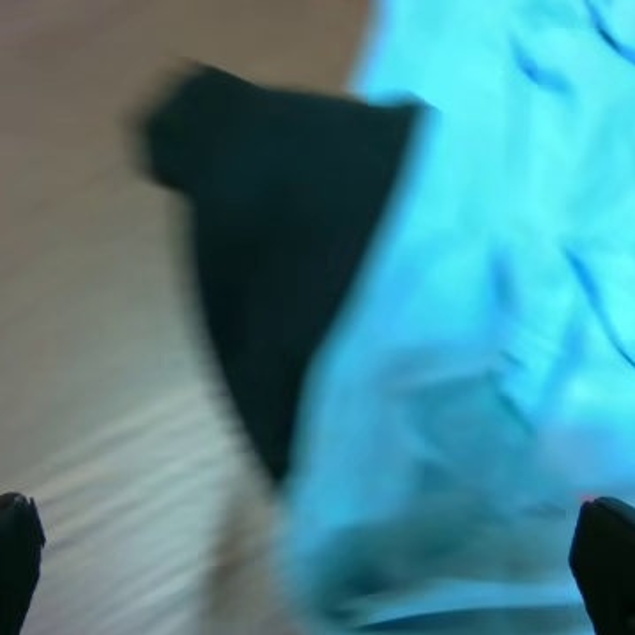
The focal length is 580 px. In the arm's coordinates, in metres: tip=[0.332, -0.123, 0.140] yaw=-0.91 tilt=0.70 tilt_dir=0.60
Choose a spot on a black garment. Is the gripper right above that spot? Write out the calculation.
Black garment: at (278, 158)
Going straight down, the gripper lands at: (290, 497)
Gap right in the picture ~ -0.008 m
Gap up in the picture ~ 0.147 m
Picture right, in the arm's axes = (cos(yaw), sin(yaw)) = (cos(-0.91), sin(-0.91)) = (0.614, -0.790)
Picture up, in the arm's axes = (-sin(yaw), cos(yaw)) = (0.790, 0.614)
Move = gap right * picture right + gap up * picture up = -0.008 * (0.614, -0.790) + 0.147 * (0.790, 0.614) = (0.111, 0.097) m
New position = tip + move = (0.332, -0.123) + (0.111, 0.097) = (0.443, -0.026) m
Distance to move = sqrt(0.111**2 + 0.097**2) = 0.147 m
Lined up (within 0.02 m)? 0.147 >= 0.02, so no
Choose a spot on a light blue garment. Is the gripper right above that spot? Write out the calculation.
Light blue garment: at (542, 347)
Going straight down, the gripper lands at: (290, 497)
Gap right in the picture ~ 0.106 m
Gap up in the picture ~ 0.062 m
Picture right, in the arm's axes = (cos(yaw), sin(yaw)) = (cos(-0.91), sin(-0.91)) = (0.614, -0.790)
Picture up, in the arm's axes = (-sin(yaw), cos(yaw)) = (0.790, 0.614)
Move = gap right * picture right + gap up * picture up = 0.106 * (0.614, -0.790) + 0.062 * (0.790, 0.614) = (0.114, -0.046) m
New position = tip + move = (0.332, -0.123) + (0.114, -0.046) = (0.446, -0.169) m
Distance to move = sqrt(0.114**2 + (-0.046)**2) = 0.123 m
Lined up (within 0.02 m)? 0.123 >= 0.02, so no
